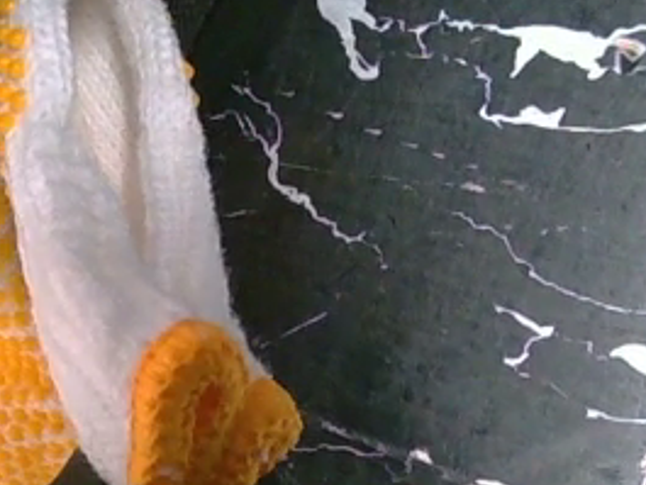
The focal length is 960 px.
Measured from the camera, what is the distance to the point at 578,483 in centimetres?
17.7

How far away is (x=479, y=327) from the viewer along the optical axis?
0.18m

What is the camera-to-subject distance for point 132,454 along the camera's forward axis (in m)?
0.10

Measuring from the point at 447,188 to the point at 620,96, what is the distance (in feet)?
0.11

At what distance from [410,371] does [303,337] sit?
2.1cm

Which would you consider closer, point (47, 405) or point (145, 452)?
point (145, 452)

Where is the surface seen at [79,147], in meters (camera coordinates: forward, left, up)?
(0.132, 0.034, 0.013)

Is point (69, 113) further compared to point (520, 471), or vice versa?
point (520, 471)

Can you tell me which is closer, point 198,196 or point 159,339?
point 159,339

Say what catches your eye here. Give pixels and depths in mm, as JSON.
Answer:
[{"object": "orange cuff", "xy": [181, 425], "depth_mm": 100}]

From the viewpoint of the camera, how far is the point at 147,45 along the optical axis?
143mm

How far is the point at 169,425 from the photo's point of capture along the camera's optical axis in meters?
0.10

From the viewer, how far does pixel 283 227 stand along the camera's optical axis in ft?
0.61

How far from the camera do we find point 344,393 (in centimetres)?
18.4

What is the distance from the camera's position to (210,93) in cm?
17.2

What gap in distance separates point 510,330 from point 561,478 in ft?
0.09

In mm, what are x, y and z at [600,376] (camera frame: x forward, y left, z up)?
(176, -48, -24)
